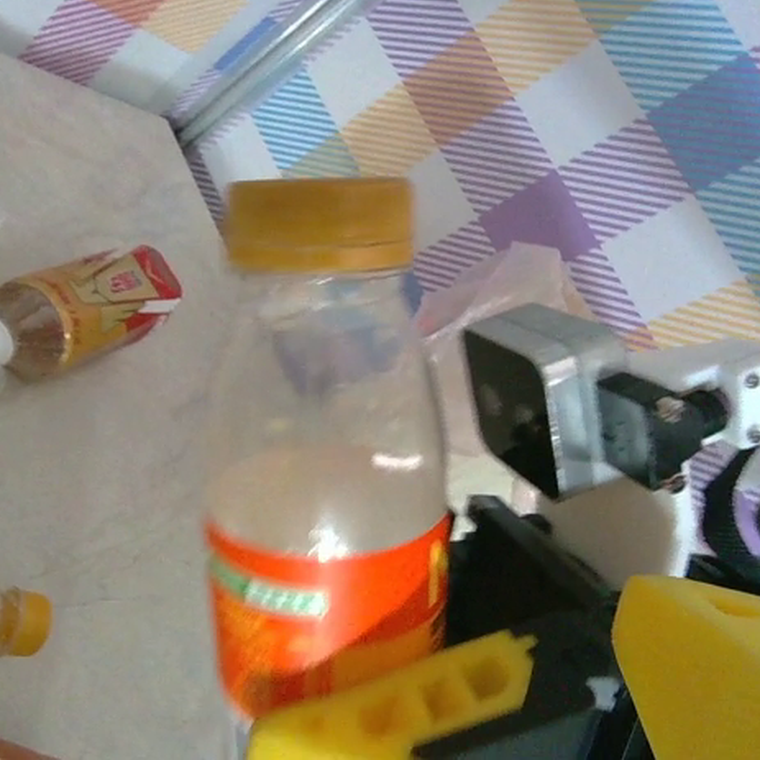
> The red-and-gold bottle right or left of gripper?
Left.
> Which way do you shift the gripper sideways to widen the gap between it and the loose orange cap @ (x=18, y=621)?
Right.
> In the displayed image, does the loose orange cap @ (x=18, y=621) lie down or up relative to the red-and-gold bottle?
Down.
